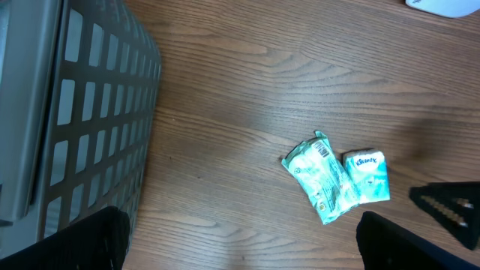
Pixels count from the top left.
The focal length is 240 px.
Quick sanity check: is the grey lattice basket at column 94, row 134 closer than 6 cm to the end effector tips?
No.
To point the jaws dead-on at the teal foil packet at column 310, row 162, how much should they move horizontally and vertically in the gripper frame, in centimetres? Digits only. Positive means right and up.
[+10.2, -12.0]
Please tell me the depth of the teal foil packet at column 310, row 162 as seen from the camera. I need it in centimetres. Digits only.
35.7
